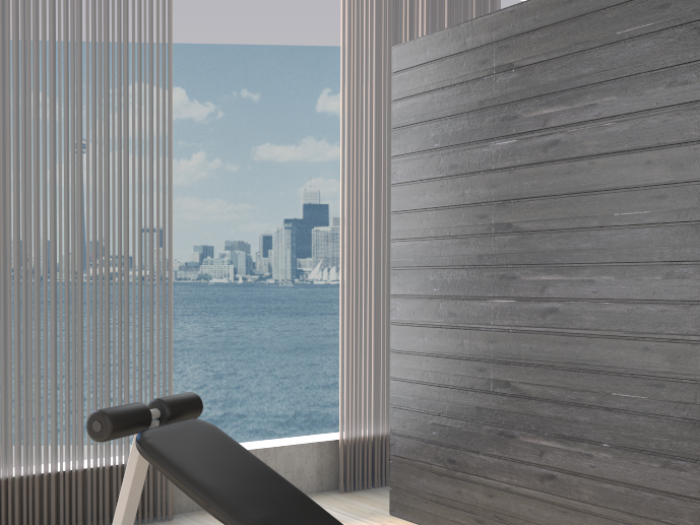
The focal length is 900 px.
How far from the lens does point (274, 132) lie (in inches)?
1311

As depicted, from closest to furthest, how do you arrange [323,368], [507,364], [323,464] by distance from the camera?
[507,364]
[323,464]
[323,368]

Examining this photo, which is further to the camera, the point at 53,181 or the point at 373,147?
the point at 373,147

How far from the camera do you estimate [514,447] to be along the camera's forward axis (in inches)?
138

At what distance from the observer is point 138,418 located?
2297mm

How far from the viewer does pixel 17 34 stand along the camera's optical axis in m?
3.64

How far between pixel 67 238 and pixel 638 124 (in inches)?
88.8

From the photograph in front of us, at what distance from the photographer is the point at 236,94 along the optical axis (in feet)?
109

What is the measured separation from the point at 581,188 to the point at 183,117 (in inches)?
1216

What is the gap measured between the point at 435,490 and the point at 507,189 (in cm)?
133

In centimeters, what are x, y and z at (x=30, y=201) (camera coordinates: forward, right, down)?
(365, -131, -25)

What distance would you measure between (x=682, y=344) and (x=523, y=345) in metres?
0.68

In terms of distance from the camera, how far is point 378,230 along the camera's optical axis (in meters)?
4.68

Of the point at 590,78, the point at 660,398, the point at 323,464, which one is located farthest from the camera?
the point at 323,464

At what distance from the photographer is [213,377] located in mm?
32850

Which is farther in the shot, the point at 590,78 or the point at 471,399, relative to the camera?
the point at 471,399

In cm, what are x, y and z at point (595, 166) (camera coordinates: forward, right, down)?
(323, 86, -34)

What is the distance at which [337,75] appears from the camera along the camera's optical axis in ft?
110

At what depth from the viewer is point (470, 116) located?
12.3 feet

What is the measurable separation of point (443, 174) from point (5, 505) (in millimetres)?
2268

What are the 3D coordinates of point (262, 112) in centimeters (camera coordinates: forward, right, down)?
(3327, -322, -551)

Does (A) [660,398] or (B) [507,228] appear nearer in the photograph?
(A) [660,398]

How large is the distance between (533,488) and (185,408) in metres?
1.55
